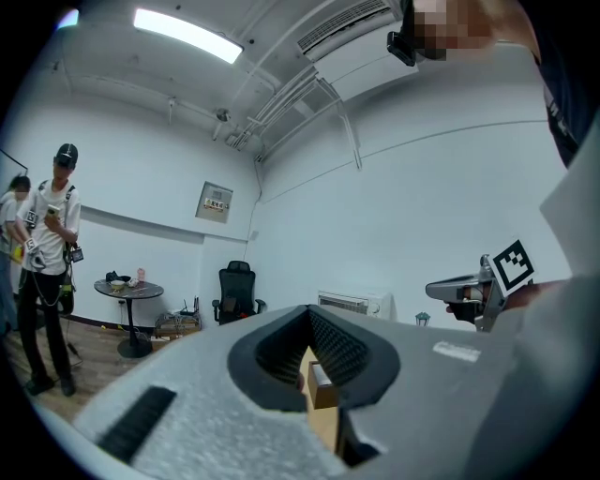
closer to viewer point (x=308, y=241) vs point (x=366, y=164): point (x=366, y=164)
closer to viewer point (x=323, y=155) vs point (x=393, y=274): point (x=393, y=274)
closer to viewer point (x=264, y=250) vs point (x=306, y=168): point (x=306, y=168)
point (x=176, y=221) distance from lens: 5.0 ft
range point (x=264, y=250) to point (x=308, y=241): 2.7 ft
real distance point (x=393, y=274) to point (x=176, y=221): 8.0 ft
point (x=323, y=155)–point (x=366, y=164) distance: 1.9 ft
